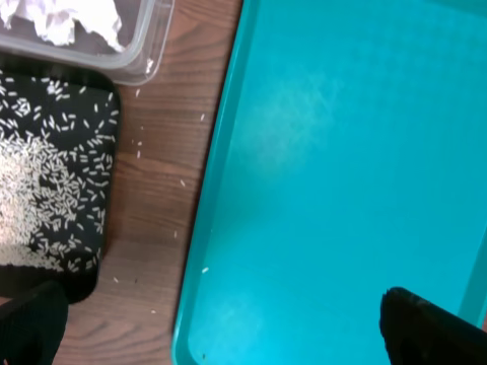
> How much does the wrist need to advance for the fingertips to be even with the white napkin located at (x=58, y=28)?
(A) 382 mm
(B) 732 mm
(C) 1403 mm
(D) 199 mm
D
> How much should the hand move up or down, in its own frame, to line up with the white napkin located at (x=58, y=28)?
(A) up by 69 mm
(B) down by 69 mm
A
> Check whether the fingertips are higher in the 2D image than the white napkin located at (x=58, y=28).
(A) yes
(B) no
B
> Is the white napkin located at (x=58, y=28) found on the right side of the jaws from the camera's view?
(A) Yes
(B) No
B
